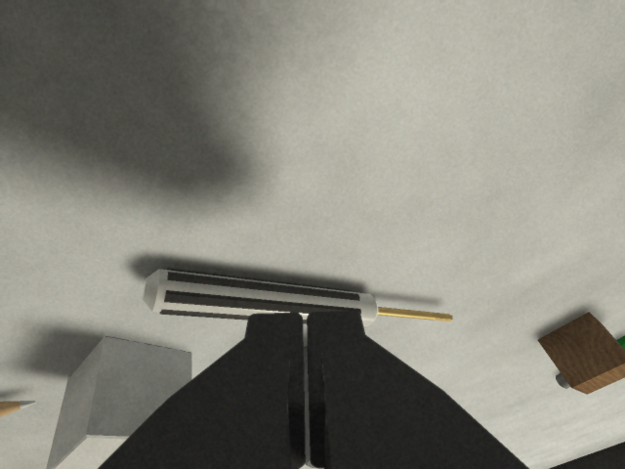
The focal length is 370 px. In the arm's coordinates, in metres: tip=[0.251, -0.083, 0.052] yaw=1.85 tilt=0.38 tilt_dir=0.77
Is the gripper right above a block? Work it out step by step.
Block: at (585, 354)
Going straight down, the gripper lands at: (278, 225)
Error right in the image ≈ 0.153 m
Error up in the image ≈ -0.109 m
Image right, in the arm's axes = (cos(yaw), sin(yaw)) = (cos(1.85), sin(1.85)) = (-0.276, 0.961)
Image up, in the arm's axes = (-sin(yaw), cos(yaw)) = (-0.961, -0.276)
Move = error right × image right + error up × image up = 0.153 × (-0.276, 0.961) + (-0.109) × (-0.961, -0.276) = (0.063, 0.177) m
Target = tip + move = (0.251, -0.083) + (0.063, 0.177) = (0.314, 0.094) m
Distance to move = √(0.063² + 0.177²) = 0.188 m
Lined up (within 0.02 m)? 0.188 ≥ 0.02, so no
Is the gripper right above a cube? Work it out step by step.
Cube: at (113, 399)
Going straight down, the gripper lands at: (278, 225)
Error right in the image ≈ -0.056 m
Error up in the image ≈ -0.041 m
Image right, in the arm's axes = (cos(yaw), sin(yaw)) = (cos(1.85), sin(1.85)) = (-0.276, 0.961)
Image up, in the arm's axes = (-sin(yaw), cos(yaw)) = (-0.961, -0.276)
Move = error right × image right + error up × image up = -0.056 × (-0.276, 0.961) + (-0.041) × (-0.961, -0.276) = (0.055, -0.042) m
Target = tip + move = (0.251, -0.083) + (0.055, -0.042) = (0.306, -0.125) m
Distance to move = √(0.055² + (-0.042)²) = 0.069 m
Lined up (within 0.02 m)? 0.069 ≥ 0.02, so no
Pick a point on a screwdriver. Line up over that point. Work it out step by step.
Screwdriver: at (258, 298)
Going straight down, the gripper lands at: (278, 225)
Error right in the image ≈ -0.010 m
Error up in the image ≈ -0.019 m
Image right, in the arm's axes = (cos(yaw), sin(yaw)) = (cos(1.85), sin(1.85)) = (-0.276, 0.961)
Image up, in the arm's axes = (-sin(yaw), cos(yaw)) = (-0.961, -0.276)
Move = error right × image right + error up × image up = -0.010 × (-0.276, 0.961) + (-0.019) × (-0.961, -0.276) = (0.021, -0.004) m
Target = tip + move = (0.251, -0.083) + (0.021, -0.004) = (0.272, -0.087) m
Distance to move = √(0.021² + (-0.004)²) = 0.021 m
Already lined up (within 0.02 m)? 0.021 ≥ 0.02, so no
